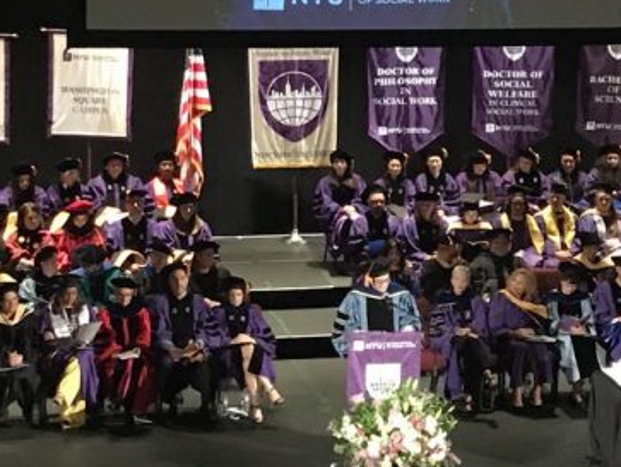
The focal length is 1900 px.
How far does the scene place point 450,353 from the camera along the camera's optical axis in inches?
559

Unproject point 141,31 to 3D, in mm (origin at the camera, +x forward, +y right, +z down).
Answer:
(16192, -1449, -1726)

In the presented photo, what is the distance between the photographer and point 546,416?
14.1 meters

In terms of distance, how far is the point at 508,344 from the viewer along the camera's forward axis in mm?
14245

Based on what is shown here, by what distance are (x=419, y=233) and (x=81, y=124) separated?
338 cm

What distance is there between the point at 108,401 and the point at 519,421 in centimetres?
302

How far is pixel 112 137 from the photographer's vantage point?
17987 millimetres

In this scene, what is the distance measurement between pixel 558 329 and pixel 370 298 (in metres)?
1.47

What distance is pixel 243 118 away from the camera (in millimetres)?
18350

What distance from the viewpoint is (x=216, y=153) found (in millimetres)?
18328

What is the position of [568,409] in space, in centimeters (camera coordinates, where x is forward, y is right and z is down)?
(1430, 194, 132)

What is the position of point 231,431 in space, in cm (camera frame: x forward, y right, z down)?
(1377, -56, 142)

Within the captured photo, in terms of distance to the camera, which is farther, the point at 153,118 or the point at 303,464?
the point at 153,118

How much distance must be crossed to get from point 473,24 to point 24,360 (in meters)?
5.28

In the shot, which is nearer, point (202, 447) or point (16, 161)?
point (202, 447)

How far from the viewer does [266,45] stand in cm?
1636

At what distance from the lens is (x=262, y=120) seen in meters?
17.9

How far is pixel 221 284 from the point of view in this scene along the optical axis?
46.7ft

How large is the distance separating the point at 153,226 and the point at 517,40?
143 inches

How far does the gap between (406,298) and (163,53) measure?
496 cm

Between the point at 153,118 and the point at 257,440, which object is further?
the point at 153,118
